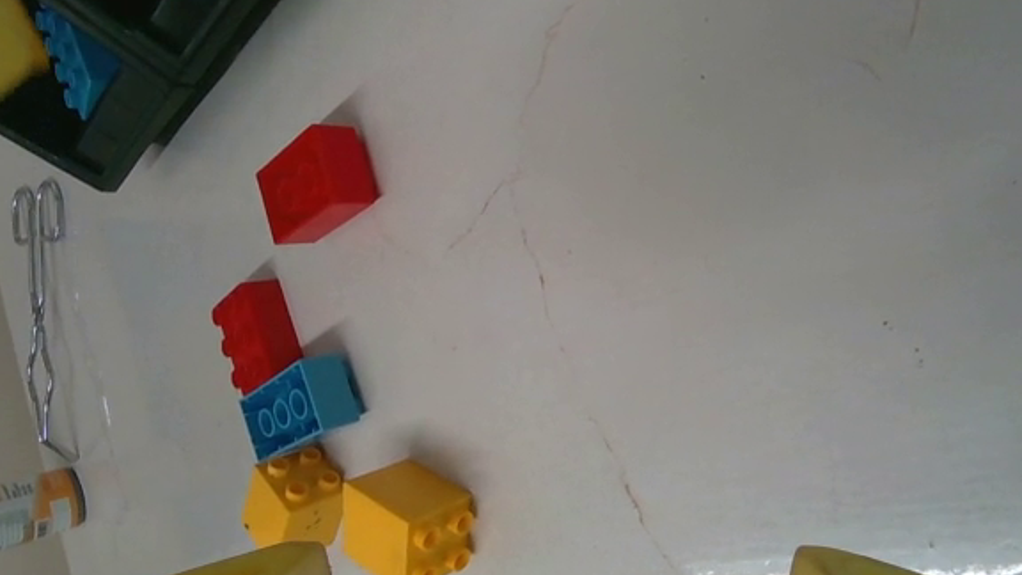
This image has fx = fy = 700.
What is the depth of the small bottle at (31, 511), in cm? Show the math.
Actual size ≈ 5.0 cm
Edges: (25, 480), (38, 539)
Apparent size = √((38 - 25)² + (539 - 480)²) = 60 px
Distance from the camera = focal length · actual size / apparent size = 700 · 5.0 / 60 = 58.3 cm
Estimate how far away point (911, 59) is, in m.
0.151
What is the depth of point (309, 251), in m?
0.313
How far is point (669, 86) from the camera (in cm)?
18.8
